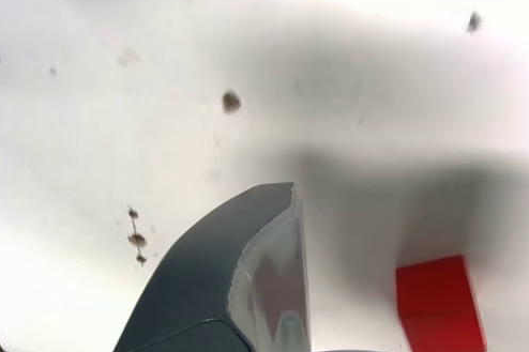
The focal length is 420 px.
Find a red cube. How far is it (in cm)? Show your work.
Pixel: (440, 306)
Endpoints: (400, 319), (476, 302)
Apparent size = sqrt((476 - 400)^2 + (319 - 302)^2) = 78 px
Actual size: about 3.8 cm
Depth = focal length * actual size / apparent size = 420 * 3.8 / 78 = 20.5 cm
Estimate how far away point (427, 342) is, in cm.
21.3
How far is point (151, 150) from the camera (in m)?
0.227
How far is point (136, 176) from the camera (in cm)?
23.9
